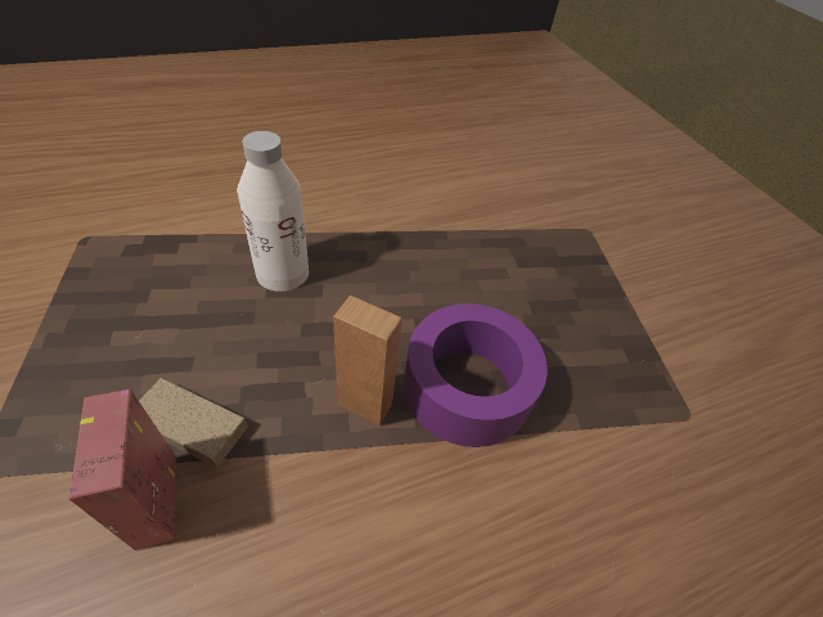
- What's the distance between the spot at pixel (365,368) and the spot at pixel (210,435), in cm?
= 13.3
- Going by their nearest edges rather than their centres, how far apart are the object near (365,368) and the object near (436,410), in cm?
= 1.4
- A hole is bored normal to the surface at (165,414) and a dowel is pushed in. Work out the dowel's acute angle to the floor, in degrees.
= 90
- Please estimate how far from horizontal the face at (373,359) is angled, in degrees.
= 90
